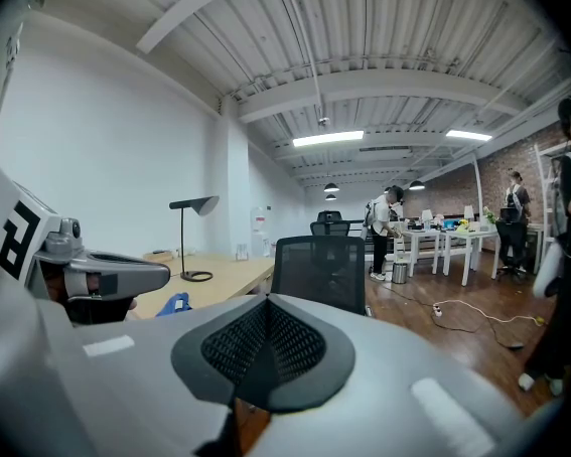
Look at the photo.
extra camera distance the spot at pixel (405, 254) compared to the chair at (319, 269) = 1.71 m
